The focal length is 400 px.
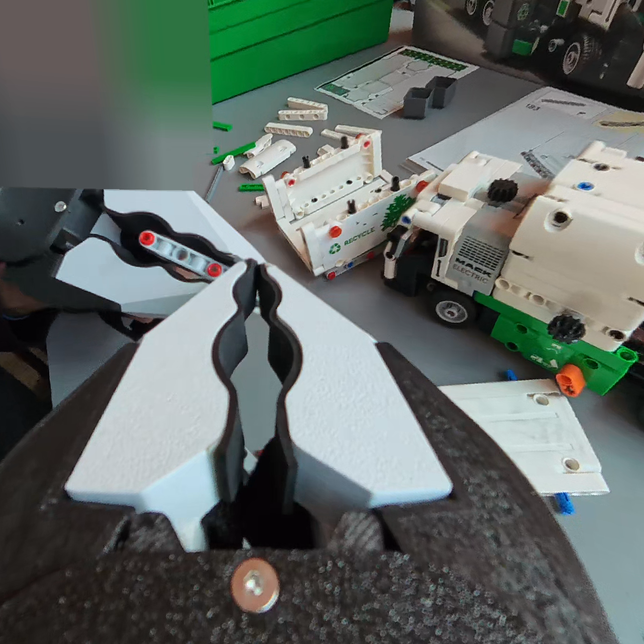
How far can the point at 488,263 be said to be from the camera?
0.708ft

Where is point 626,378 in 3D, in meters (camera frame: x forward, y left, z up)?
(0.241, -0.157, -0.030)

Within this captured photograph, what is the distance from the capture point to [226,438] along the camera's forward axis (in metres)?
0.071

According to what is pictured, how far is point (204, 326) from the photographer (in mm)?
97

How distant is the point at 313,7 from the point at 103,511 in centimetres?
56.5

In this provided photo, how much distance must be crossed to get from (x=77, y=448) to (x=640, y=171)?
23.4cm

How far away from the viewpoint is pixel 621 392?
0.238m

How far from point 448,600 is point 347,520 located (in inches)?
0.60

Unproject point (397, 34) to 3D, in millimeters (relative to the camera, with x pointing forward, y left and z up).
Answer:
(556, -97, 392)

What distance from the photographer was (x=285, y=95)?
18.91 inches

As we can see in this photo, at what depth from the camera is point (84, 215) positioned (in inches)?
7.27

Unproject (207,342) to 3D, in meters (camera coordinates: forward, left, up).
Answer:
(0.092, 0.028, -0.005)

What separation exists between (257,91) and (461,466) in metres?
0.542

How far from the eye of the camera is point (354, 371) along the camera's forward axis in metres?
0.090

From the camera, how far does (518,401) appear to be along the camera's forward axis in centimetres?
22.9

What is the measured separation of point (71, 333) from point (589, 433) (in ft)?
1.060

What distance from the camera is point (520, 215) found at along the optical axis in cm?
21.6

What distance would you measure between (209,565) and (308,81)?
0.559 m
